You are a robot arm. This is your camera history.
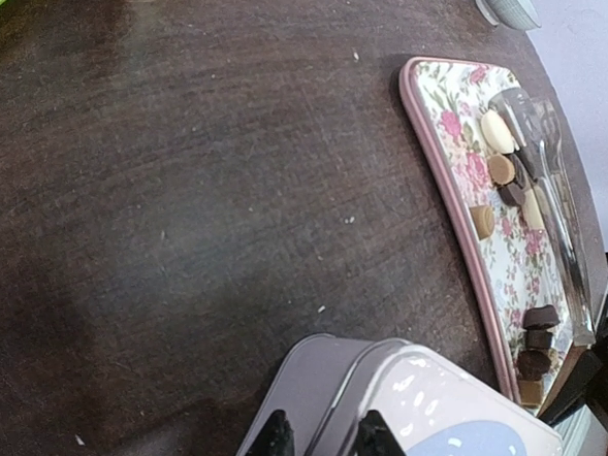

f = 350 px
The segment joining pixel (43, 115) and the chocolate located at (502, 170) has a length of 29.6 cm.
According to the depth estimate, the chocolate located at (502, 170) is 24.4 cm from the camera.
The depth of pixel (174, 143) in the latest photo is 13.9 cm.
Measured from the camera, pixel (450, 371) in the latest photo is 11.1 cm away.
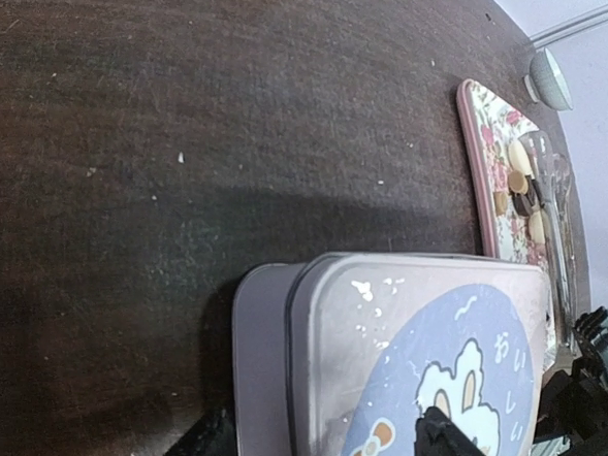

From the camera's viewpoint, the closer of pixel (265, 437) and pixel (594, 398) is pixel (265, 437).
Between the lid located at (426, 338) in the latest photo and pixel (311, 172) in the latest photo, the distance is 10.2 cm.
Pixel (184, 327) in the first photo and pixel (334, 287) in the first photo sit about 7.4 cm from each other.
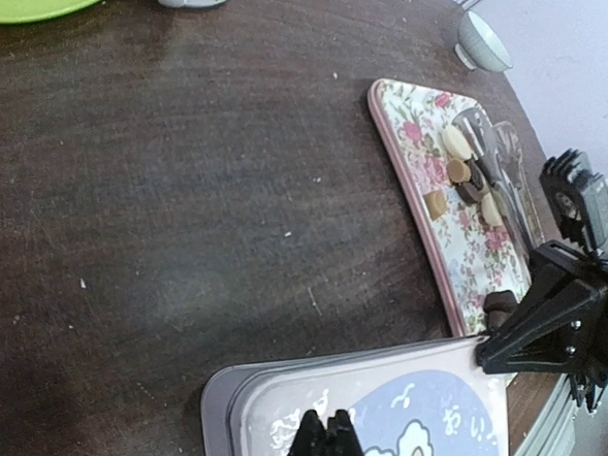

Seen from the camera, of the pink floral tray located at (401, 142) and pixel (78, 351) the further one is the pink floral tray located at (401, 142).
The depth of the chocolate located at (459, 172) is 30.4 cm.
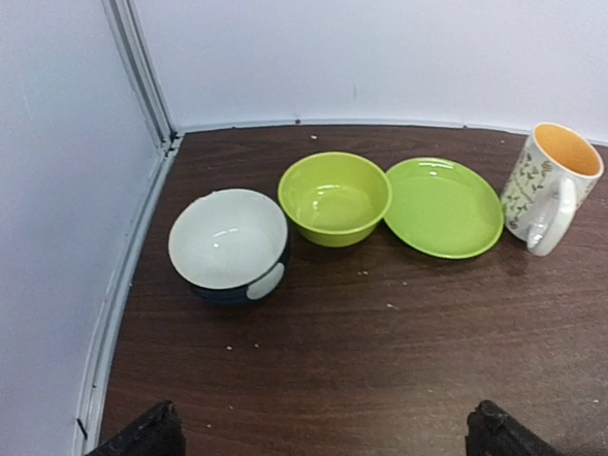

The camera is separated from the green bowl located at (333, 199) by 39.0 cm.
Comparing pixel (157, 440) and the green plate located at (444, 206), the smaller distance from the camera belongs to pixel (157, 440).
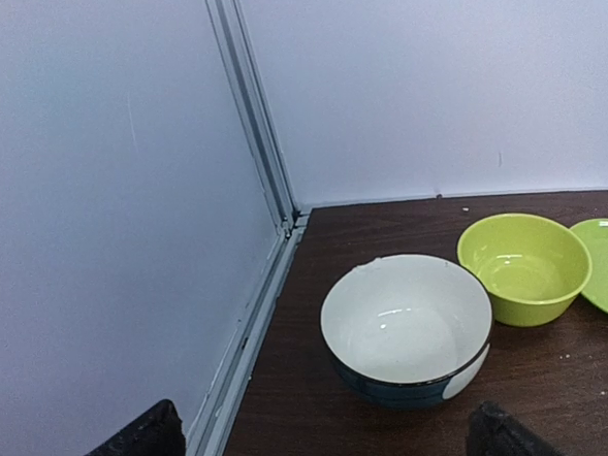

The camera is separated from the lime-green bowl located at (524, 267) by 26.9 cm.
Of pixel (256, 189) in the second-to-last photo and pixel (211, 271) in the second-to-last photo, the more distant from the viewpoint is pixel (256, 189) in the second-to-last photo.
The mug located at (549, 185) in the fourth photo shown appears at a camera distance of 27.9 cm.
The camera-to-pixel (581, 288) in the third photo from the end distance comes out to 15.6 cm.
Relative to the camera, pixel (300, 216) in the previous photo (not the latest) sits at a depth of 37.5 cm.
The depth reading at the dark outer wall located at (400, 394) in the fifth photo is 17.1 cm.
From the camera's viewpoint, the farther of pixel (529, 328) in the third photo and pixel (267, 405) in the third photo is pixel (529, 328) in the third photo.
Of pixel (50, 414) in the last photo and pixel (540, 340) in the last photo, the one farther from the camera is pixel (540, 340) in the last photo.
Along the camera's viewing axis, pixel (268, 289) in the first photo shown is 14.8 cm out.
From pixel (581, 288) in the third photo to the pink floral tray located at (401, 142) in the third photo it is 18.9 cm.
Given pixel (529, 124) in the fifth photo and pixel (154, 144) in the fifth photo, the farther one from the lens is pixel (529, 124) in the fifth photo.
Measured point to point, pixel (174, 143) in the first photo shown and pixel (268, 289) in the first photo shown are 7.5 cm apart.
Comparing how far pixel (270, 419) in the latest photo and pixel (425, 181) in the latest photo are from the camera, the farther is pixel (425, 181) in the latest photo.
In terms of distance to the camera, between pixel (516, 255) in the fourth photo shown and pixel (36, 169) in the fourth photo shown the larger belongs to pixel (516, 255) in the fourth photo shown.
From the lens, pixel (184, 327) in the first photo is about 12.7 cm away.
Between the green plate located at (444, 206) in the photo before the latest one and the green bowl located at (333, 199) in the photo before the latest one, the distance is 13.0 cm.
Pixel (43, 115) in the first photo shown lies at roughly 11.1 cm from the camera.
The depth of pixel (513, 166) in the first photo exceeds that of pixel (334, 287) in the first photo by 8.3 cm.
